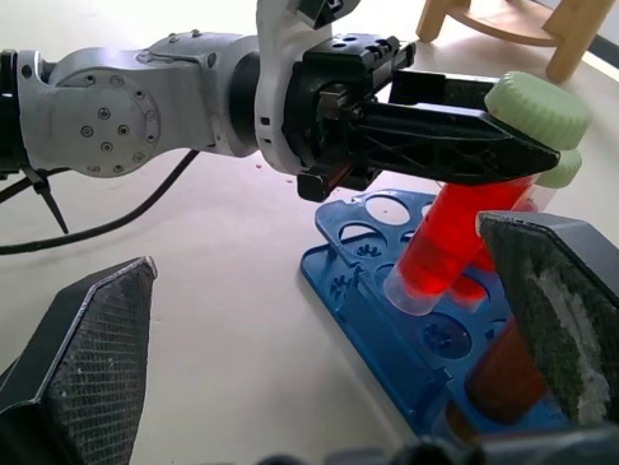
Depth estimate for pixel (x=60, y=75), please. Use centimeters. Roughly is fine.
21
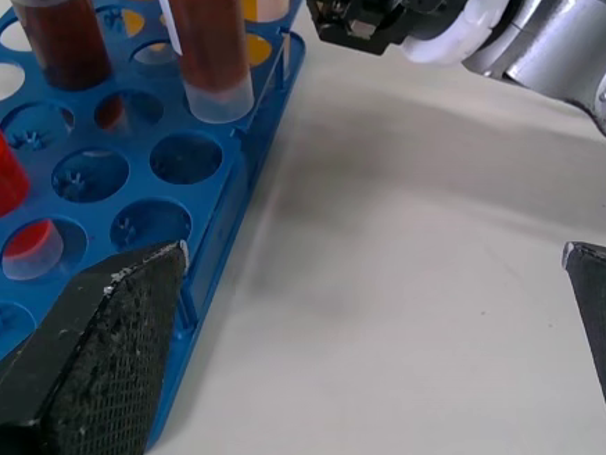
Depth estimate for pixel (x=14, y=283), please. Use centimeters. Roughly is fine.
19
